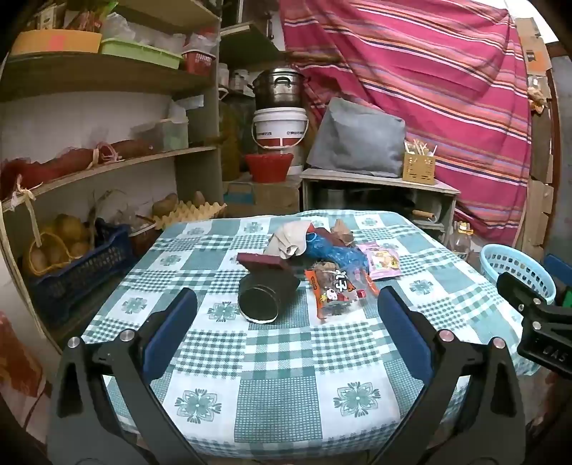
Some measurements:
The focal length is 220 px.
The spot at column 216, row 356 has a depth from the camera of 9 in.
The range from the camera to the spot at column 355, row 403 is 6 in.
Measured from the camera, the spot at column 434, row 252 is 16 in away.
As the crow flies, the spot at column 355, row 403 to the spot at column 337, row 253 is 9 in.
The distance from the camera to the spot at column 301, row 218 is 24 in.
